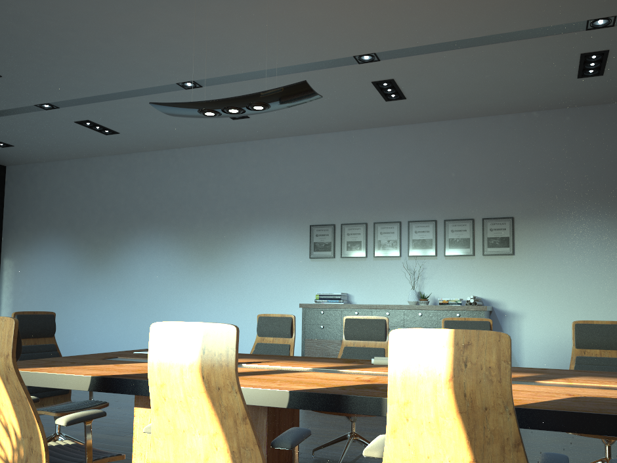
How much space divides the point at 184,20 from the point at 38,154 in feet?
19.4

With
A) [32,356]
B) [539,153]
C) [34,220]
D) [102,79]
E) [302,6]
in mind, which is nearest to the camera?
[32,356]

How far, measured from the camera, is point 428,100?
7.16 metres

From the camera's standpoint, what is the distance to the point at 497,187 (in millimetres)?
7522

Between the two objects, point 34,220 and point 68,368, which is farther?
point 34,220

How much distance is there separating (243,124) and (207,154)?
1301 millimetres

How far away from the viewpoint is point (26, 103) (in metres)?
7.50

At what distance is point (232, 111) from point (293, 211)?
179 inches

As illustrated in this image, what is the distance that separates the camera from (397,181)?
803 centimetres

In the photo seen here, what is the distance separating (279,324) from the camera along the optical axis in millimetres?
5116

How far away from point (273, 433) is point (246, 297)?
528 cm

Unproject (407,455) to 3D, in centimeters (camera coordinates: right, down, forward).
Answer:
(34, 77, 197)

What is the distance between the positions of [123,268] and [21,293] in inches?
89.5

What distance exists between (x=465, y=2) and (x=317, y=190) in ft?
13.1

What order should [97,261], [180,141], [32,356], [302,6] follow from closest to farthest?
1. [32,356]
2. [302,6]
3. [180,141]
4. [97,261]

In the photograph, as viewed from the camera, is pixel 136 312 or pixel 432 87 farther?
pixel 136 312

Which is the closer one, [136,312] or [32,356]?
[32,356]

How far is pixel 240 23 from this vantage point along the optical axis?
5315 millimetres

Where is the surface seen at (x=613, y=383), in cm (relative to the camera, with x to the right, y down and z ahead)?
(167, 83, 314)

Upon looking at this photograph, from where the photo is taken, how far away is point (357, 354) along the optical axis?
4.80m

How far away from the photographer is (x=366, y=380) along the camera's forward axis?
3101mm

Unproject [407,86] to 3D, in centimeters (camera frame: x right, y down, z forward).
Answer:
(113, -165, 672)

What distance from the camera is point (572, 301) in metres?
7.01
